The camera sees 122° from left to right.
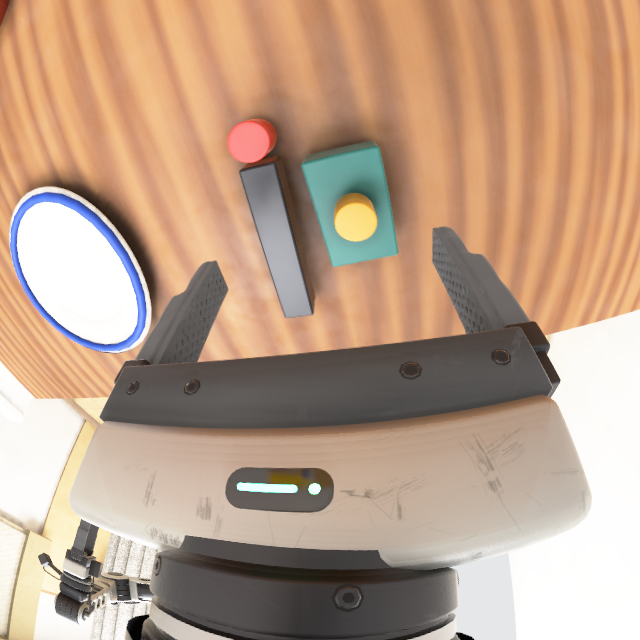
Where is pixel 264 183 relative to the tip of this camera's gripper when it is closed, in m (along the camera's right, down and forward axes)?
(-0.038, -0.058, 0.032)

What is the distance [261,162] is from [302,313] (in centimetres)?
12.6

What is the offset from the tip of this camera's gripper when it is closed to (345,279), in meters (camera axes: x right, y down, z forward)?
(0.021, -0.004, 0.111)

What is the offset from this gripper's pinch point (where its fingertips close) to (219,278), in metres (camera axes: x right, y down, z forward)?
(-0.055, 0.009, 0.004)

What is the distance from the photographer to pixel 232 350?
32.7 centimetres

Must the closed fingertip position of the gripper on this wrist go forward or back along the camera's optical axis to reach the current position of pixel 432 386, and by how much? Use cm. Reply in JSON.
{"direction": "back", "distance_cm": 9.4}

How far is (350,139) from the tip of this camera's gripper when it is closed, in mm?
101

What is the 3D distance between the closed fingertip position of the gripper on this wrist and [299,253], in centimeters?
7.5

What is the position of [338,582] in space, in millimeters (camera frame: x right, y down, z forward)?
(2, 33, 28)

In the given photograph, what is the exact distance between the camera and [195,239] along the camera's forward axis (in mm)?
237

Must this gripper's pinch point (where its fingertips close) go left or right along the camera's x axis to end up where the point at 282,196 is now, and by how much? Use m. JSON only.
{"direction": "left", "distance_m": 0.027}

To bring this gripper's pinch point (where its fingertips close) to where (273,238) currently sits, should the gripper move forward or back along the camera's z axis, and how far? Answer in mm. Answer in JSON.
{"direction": "forward", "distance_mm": 59}

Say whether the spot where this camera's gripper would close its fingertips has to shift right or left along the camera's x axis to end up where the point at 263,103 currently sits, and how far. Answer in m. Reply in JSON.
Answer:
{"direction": "left", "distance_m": 0.040}

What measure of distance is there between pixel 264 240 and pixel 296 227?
1.07 inches

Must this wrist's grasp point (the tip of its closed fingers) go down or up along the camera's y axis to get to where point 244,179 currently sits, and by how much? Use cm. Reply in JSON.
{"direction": "up", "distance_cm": 6.1}

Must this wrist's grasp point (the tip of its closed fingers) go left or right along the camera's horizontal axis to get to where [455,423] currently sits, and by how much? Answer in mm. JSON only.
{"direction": "right", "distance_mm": 22}

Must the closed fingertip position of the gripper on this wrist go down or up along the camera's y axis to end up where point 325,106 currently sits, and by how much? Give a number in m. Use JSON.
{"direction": "up", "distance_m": 0.112}

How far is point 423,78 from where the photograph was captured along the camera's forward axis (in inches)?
5.81

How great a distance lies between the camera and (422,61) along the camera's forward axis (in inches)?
5.48

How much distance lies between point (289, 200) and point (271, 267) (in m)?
0.05
